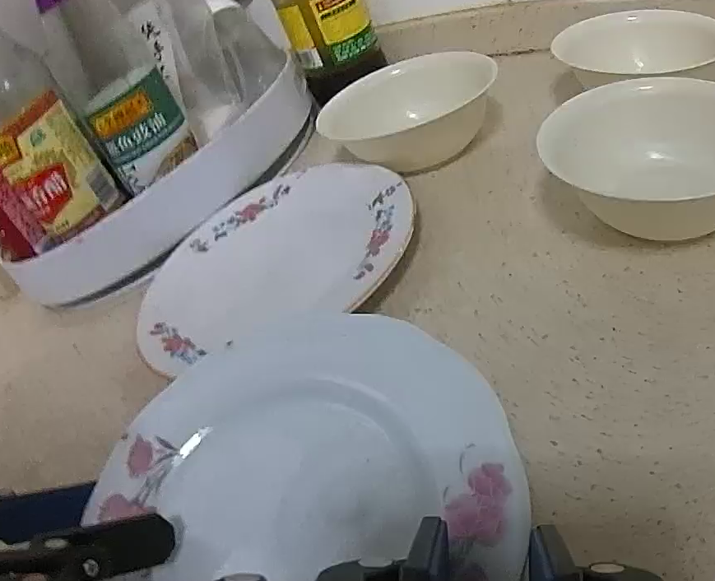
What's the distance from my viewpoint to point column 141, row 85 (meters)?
The camera is 0.373 metres from point column 141, row 85.
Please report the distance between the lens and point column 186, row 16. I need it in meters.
I'd estimate 0.415 metres.
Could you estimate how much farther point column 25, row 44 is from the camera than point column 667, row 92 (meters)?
I'd say 0.064 metres.
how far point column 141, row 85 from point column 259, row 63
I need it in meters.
Looks like 0.139 metres.
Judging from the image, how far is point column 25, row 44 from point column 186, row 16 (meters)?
They're about 0.122 metres apart.
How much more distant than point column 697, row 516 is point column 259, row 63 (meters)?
Depth difference is 0.327 metres.
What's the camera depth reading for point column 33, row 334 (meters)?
The camera is 0.456 metres from point column 33, row 334.
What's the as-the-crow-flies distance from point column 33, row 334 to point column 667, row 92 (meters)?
Just about 0.479 metres.
